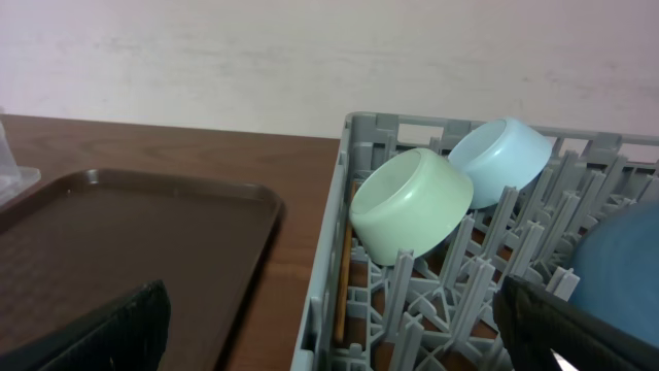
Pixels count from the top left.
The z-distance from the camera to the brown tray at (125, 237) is 0.36 m.
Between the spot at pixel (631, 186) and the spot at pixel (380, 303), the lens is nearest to the spot at pixel (380, 303).
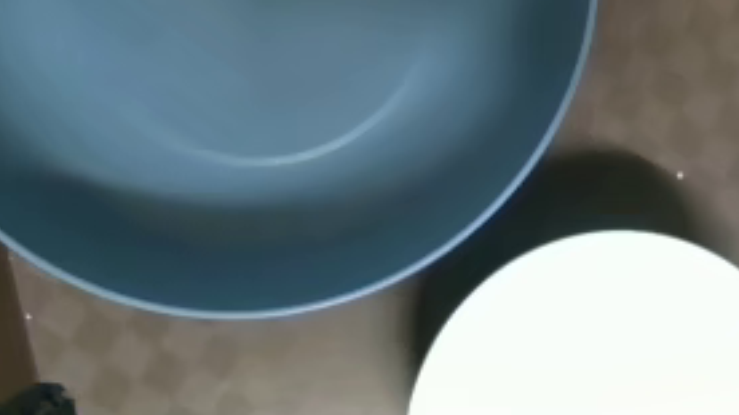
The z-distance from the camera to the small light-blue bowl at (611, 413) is 0.29 m.
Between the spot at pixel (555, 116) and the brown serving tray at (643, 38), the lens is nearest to the spot at pixel (555, 116).
